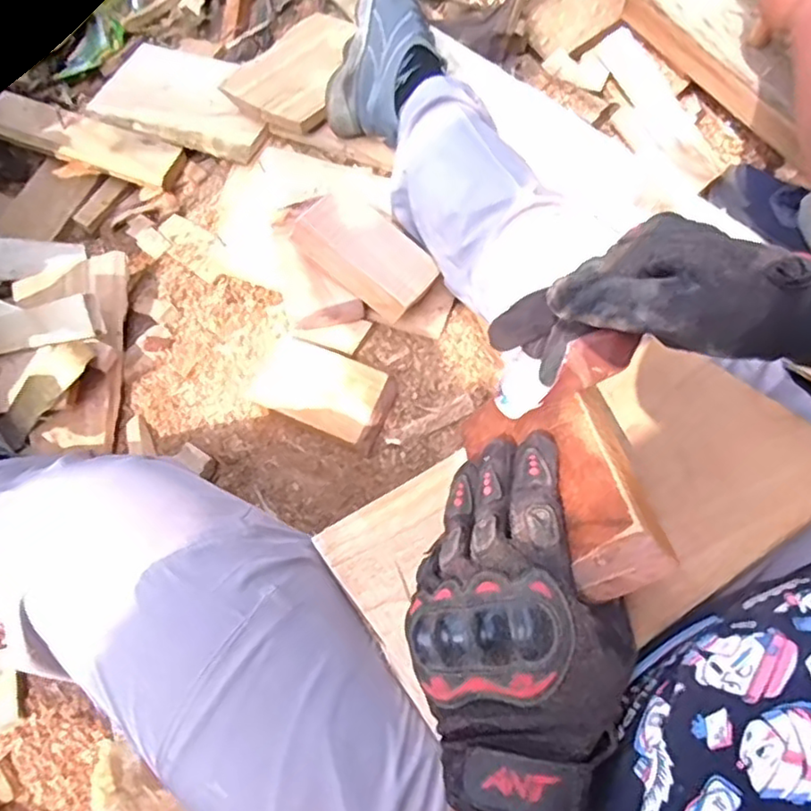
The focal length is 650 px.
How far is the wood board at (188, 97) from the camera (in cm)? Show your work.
Endpoints: (107, 81), (268, 134)
True span ≈ 27.8 cm
Span in pixels = √((268 - 107)² + (134 - 81)²) = 169 px
Distance = focal length · true span / span in pixels = 650 · 27.8 / 169 = 106.9 cm
